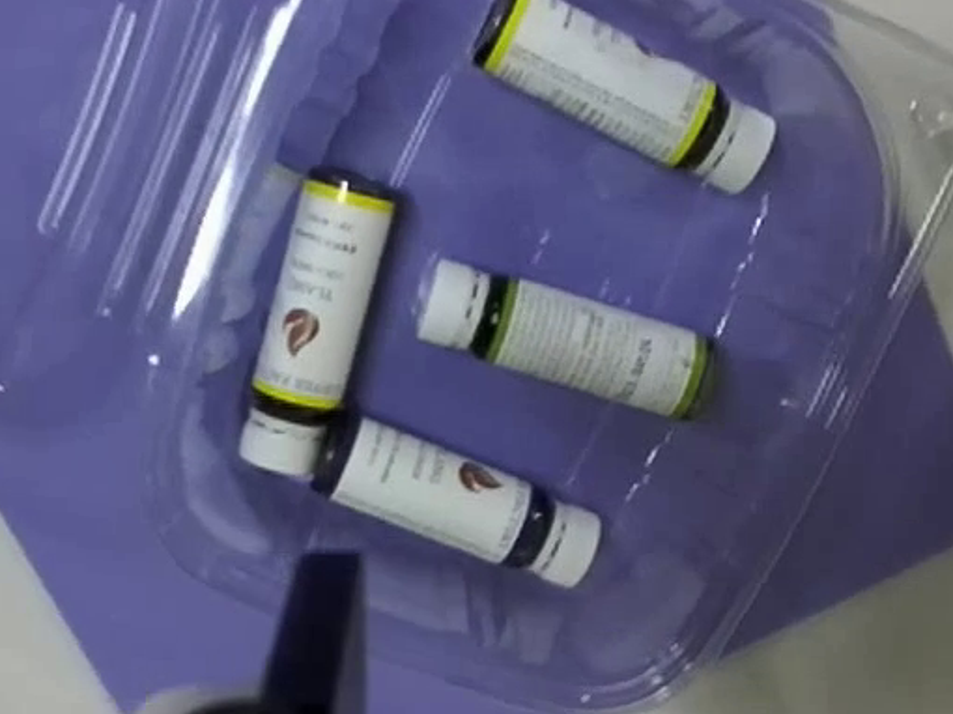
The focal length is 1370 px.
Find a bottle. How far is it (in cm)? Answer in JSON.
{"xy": [447, 496], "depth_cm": 36.5}
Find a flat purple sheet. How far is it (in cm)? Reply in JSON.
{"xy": [907, 470], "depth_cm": 40.1}
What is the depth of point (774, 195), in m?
0.377
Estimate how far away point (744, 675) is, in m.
0.413
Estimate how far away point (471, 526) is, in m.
0.368
